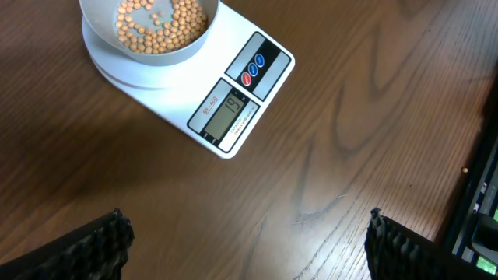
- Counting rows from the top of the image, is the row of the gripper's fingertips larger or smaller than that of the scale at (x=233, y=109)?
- larger
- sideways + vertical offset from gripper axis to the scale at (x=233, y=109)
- left: 20 mm; down: 21 mm
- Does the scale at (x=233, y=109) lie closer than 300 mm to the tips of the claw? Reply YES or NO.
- YES
